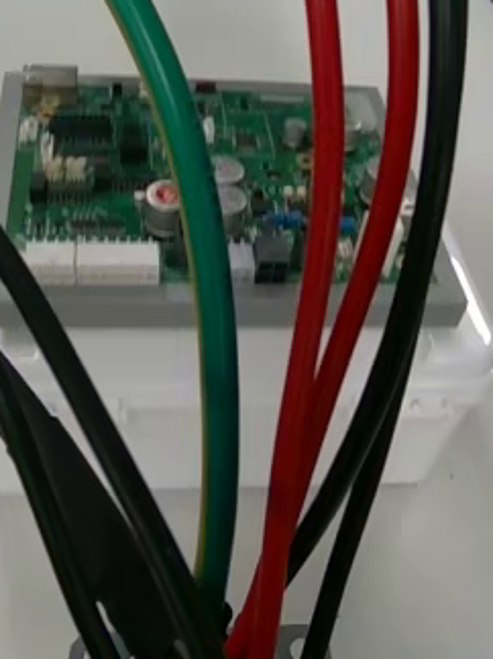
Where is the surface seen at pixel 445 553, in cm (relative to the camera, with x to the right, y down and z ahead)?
(10.2, 11.5, 40.7)

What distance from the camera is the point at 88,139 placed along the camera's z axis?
36.5 cm

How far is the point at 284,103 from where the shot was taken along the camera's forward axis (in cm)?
40.7

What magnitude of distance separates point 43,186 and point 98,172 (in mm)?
26

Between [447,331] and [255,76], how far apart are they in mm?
421

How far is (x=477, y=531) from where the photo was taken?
419mm

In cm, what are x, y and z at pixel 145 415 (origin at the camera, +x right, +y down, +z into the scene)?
(-4.3, 3.7, 34.2)

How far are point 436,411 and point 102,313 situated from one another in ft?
0.52

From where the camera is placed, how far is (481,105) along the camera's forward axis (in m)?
0.73

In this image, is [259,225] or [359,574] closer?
[259,225]

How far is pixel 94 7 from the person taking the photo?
0.75 meters

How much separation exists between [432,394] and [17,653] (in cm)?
21.6

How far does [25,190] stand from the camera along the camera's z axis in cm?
34.0

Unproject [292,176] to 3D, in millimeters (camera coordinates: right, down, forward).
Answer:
(21, -70, 368)

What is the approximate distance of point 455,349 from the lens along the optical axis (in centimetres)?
35.0

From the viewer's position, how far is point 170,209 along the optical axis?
0.32 metres

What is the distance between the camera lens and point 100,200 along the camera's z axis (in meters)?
0.34

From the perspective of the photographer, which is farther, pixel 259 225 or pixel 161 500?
pixel 161 500

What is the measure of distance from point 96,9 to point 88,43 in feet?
0.22
